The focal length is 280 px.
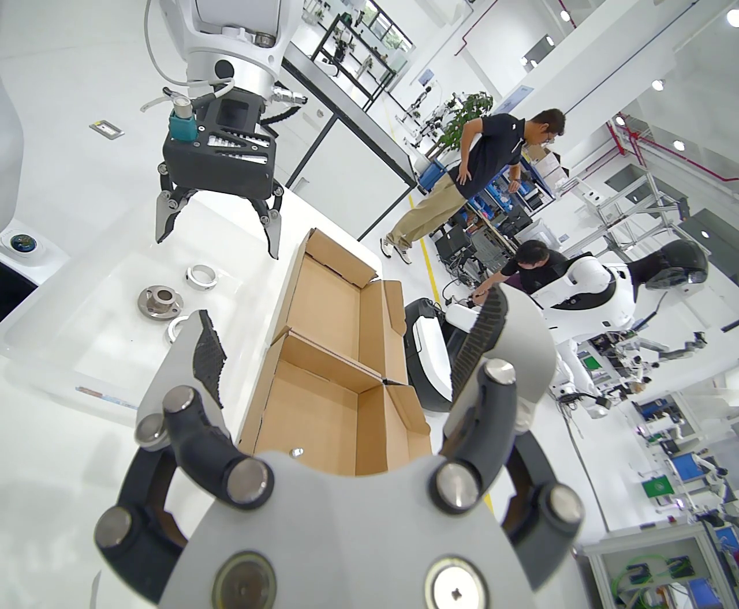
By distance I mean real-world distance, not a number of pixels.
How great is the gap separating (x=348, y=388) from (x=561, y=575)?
269.4 cm

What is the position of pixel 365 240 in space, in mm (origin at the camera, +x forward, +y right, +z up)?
(2860, 80, 536)

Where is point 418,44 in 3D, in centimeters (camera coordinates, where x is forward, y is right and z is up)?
(563.0, 131.3, 521.0)

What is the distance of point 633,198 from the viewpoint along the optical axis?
3982 mm

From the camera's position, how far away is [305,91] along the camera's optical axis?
88.3cm

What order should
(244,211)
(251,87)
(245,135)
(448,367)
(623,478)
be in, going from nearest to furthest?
(245,135)
(251,87)
(244,211)
(448,367)
(623,478)

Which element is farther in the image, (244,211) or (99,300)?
(244,211)

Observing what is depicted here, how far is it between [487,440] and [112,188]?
5.427 ft

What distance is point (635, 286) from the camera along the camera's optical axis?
1.22 metres

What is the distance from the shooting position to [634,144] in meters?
5.31

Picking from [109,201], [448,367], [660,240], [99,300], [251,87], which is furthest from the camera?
[660,240]

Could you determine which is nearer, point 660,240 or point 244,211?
point 244,211

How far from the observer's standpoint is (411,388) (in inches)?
21.28

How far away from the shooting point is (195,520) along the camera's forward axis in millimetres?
289

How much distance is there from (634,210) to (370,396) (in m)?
5.54

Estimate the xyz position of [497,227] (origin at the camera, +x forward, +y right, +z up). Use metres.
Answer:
(4.158, 2.131, 0.986)

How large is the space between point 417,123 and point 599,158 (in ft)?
13.93

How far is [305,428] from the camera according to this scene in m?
0.44

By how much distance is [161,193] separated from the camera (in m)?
0.27

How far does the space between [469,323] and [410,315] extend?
0.38m

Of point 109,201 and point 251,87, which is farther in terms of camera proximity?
point 109,201

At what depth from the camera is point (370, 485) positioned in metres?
0.06

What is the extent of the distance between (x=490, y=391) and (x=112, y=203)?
1568mm
